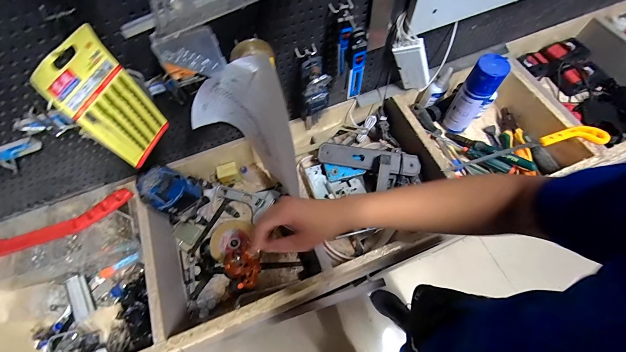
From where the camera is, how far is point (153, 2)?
0.31m

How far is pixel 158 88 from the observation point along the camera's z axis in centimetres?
43.9

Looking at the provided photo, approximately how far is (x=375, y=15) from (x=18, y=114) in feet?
1.95

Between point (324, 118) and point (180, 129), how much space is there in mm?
316

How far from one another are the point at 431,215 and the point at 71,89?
461 millimetres

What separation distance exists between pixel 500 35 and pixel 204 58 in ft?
2.42

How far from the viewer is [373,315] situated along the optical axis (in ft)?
4.59

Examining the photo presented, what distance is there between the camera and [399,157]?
24.96 inches

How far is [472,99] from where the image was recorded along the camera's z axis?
0.61 meters

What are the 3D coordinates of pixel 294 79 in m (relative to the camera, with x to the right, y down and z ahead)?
(-0.037, -0.192, 0.546)

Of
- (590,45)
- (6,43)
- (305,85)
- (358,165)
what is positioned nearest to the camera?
(6,43)

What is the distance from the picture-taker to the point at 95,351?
52.9 centimetres

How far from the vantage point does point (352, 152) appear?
0.65 metres

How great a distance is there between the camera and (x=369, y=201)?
0.39 meters

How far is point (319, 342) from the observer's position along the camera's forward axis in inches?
52.26

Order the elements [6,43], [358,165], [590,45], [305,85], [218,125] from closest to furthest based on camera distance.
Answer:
[6,43] < [305,85] < [218,125] < [358,165] < [590,45]

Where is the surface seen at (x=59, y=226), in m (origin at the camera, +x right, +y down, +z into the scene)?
(-0.481, 0.096, 0.521)

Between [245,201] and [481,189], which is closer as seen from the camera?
[481,189]

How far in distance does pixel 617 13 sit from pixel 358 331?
151.9 centimetres

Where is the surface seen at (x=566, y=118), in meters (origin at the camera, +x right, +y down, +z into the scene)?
(0.573, -0.129, 0.622)

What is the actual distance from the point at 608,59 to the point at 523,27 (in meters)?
0.28

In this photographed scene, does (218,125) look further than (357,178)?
No

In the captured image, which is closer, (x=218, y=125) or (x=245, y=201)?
(x=218, y=125)
